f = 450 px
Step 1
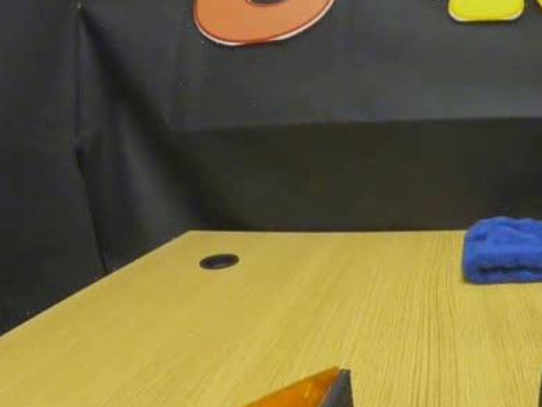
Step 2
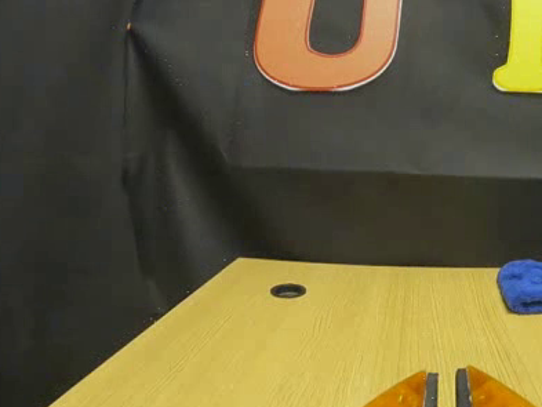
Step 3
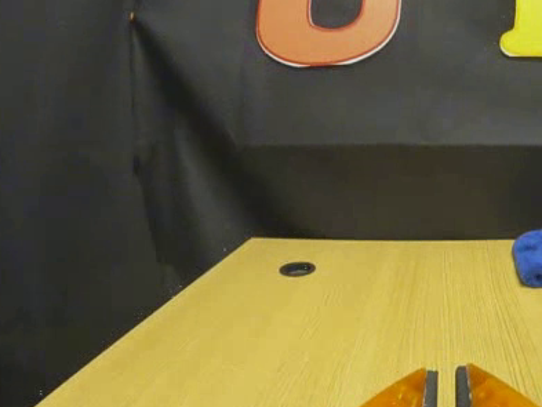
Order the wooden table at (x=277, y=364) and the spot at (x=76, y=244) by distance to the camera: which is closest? The wooden table at (x=277, y=364).
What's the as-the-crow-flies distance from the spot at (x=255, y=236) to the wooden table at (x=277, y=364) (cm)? 45.4 centimetres.
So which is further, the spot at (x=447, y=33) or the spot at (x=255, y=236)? The spot at (x=255, y=236).
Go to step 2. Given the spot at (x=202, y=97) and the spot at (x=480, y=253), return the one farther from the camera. The spot at (x=202, y=97).
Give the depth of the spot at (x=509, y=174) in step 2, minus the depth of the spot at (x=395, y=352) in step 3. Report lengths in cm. 23.4 centimetres.
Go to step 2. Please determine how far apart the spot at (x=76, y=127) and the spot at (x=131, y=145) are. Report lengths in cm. 12.8 centimetres.
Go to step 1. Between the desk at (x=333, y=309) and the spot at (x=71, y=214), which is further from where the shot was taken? The spot at (x=71, y=214).
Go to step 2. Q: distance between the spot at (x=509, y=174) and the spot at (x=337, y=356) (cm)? 42.6 centimetres.
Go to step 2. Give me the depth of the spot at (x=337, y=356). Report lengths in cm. 43.4 centimetres.
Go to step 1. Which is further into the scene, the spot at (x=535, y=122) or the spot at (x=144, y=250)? The spot at (x=144, y=250).
